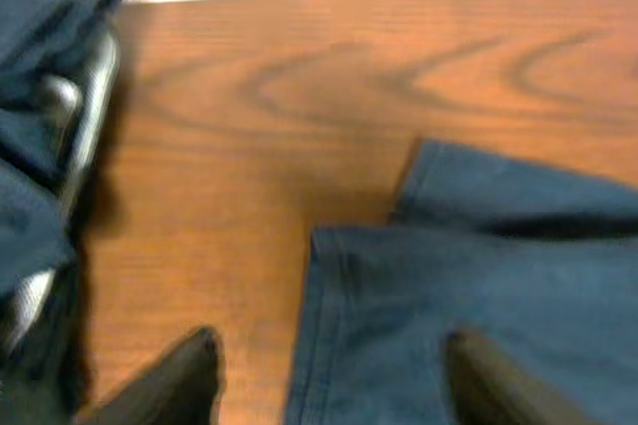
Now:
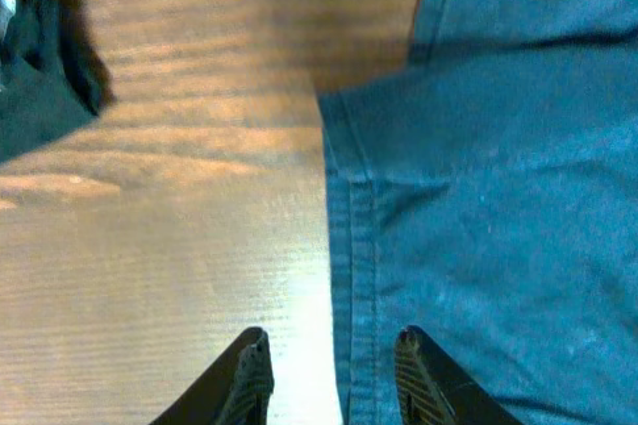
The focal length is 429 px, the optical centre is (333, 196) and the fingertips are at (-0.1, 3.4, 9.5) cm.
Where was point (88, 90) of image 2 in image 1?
[74, 396]
